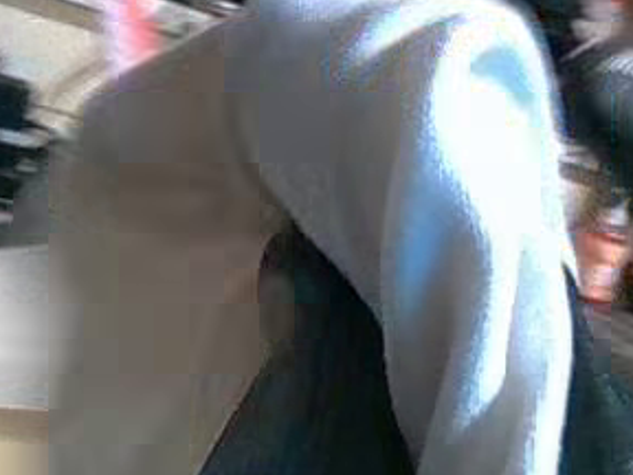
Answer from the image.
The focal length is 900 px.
Operator: Looking at this photo, what's the depth of point 464,232?
Robot: 6.0 centimeters
Operator: From where this photo was taken, how far away is point 168,73?
Robot: 10.8 centimeters
Operator: distance from camera to point 372,29?
Robot: 7.6 centimeters
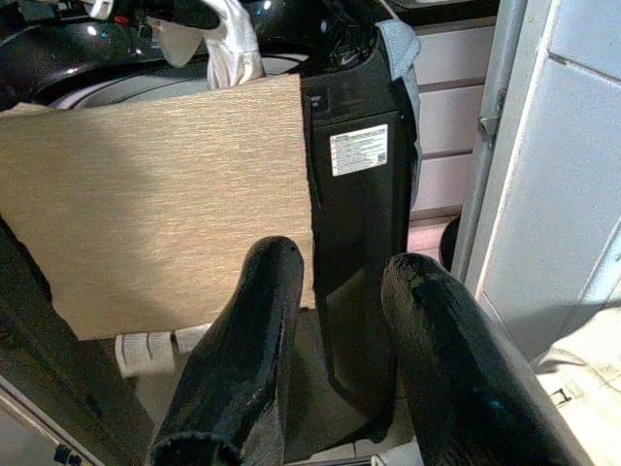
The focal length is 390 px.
Operator: Looking at this photo, what's the depth of point 190,365?
Robot: 6.2 centimeters
Operator: From where this photo was taken, how far away is point 218,263?
Robot: 43.8 centimeters
Operator: distance from camera to point 397,171?
Robot: 42.8 centimeters
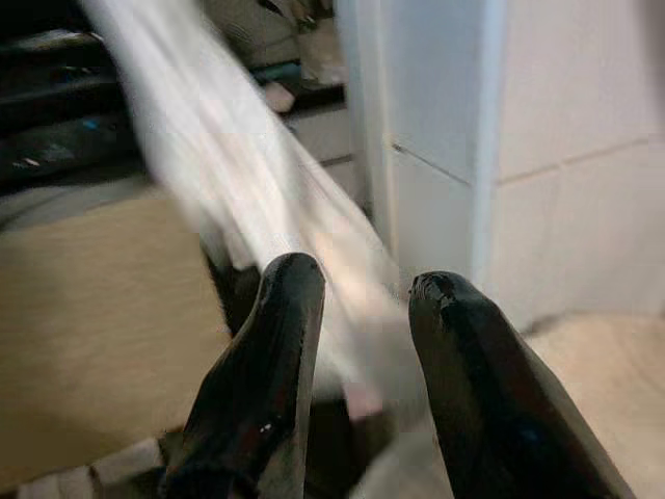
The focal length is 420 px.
Operator: Looking at this photo, what's the depth of point 591,129?
Robot: 26.2 centimeters
Operator: From where this photo was taken, how far away is point 469,254?
Robot: 30.1 centimeters
Operator: distance from camera to point 500,119?
Robot: 24.1 centimeters
